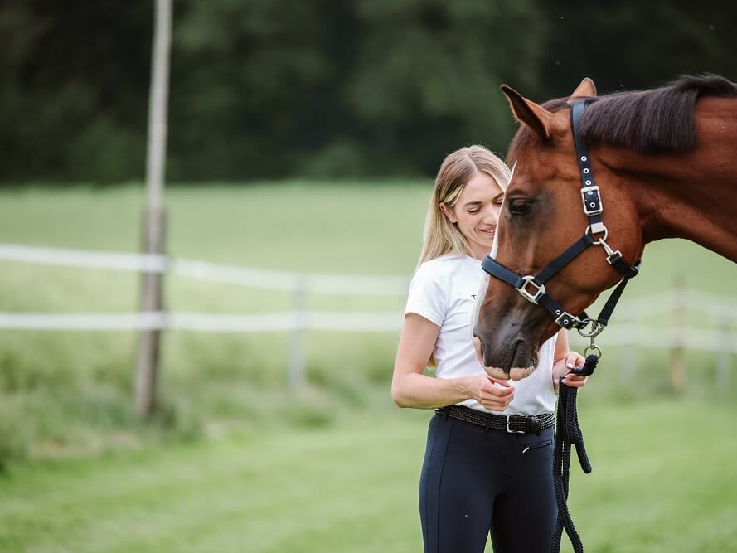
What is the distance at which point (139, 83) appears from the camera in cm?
5953

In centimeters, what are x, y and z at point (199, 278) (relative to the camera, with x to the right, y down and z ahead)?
(-238, 4, 2393)

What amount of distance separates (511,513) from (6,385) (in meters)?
9.92

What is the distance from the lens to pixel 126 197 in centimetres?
4109

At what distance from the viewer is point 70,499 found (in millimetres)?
10476

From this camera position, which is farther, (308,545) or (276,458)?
(276,458)

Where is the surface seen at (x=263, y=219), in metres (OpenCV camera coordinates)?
(-2.49, -1.35, 40.17)

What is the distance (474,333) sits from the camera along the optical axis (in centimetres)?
469

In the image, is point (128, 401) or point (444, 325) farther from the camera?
point (128, 401)

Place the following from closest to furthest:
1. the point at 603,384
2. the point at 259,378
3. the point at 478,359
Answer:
the point at 478,359 → the point at 259,378 → the point at 603,384

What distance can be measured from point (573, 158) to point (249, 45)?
5747 cm

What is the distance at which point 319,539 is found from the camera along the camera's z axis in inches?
379

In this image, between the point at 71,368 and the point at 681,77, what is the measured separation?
38.0 feet

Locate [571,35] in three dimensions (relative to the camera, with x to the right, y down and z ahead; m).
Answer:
(7.03, -8.35, 58.75)

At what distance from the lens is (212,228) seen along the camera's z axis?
36.5 metres

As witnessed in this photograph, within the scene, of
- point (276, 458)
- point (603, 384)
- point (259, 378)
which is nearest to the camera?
point (276, 458)

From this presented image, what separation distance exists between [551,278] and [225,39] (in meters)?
55.4

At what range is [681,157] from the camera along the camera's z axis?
15.3 feet

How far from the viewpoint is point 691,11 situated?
2598 centimetres

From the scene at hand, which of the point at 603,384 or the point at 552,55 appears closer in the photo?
the point at 603,384

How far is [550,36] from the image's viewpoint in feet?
181

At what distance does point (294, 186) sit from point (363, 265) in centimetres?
1817

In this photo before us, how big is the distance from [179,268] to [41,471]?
4860 millimetres
